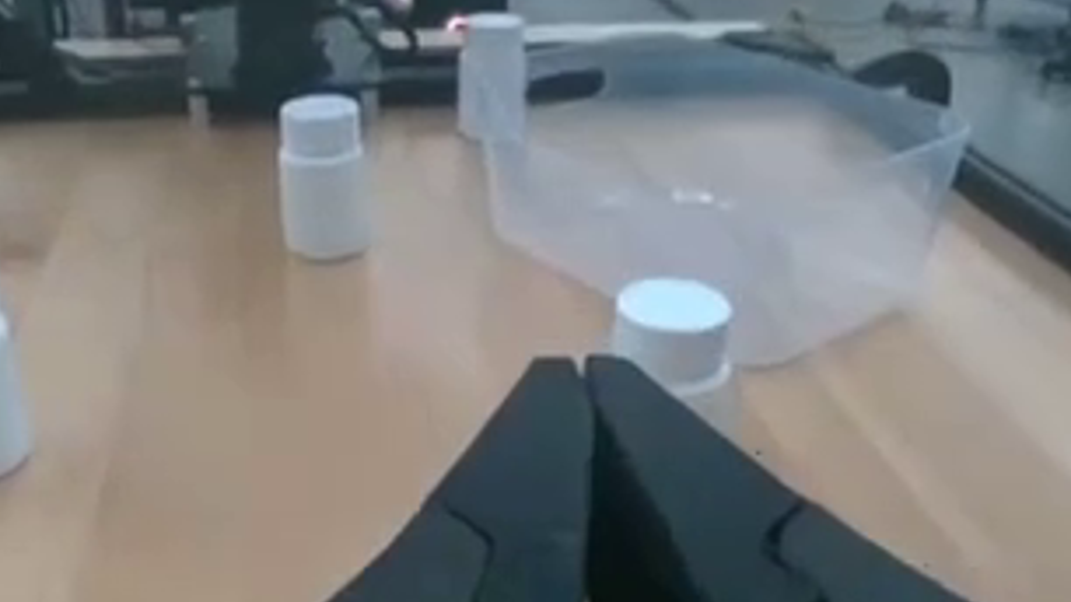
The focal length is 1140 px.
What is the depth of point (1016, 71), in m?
3.686
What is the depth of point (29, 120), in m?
0.693
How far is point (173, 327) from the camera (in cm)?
47.0
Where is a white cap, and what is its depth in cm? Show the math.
Pixel: (673, 313)
Endpoints: (614, 328), (725, 337)
Span in pixels = √((725 - 614)² + (337 - 328)²) = 111 px
Actual span ≈ 3.3 cm
Depth = focal length · actual span / span in pixels = 1140 · 3.3 / 111 = 33.9 cm
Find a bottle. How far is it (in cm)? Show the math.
Pixel: (323, 159)
Endpoints: (325, 96), (325, 260)
Span in pixels = 260 - 96 = 164 px
Actual span ≈ 7.5 cm
Depth = focal length · actual span / span in pixels = 1140 · 7.5 / 164 = 52.1 cm
